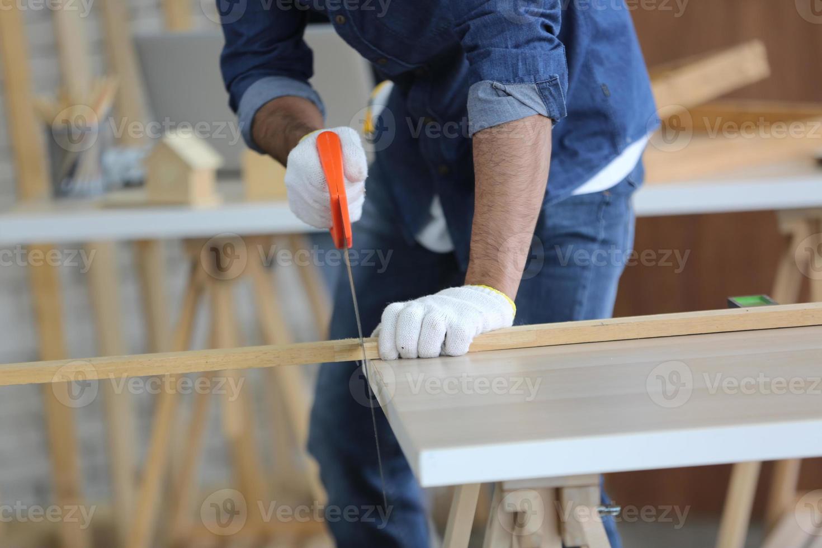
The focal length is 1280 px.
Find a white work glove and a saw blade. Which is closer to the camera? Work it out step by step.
White work glove: pixel (442, 321), depth ≈ 122.2 cm
Saw blade: pixel (367, 381), depth ≈ 147.7 cm
Depths: 122.2 < 147.7
Answer: white work glove
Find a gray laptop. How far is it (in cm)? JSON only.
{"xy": [207, 94], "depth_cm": 215.6}
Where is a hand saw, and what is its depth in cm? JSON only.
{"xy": [343, 243], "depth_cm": 131.7}
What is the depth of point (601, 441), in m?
1.038
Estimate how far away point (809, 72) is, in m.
2.314
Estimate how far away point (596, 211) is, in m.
1.480
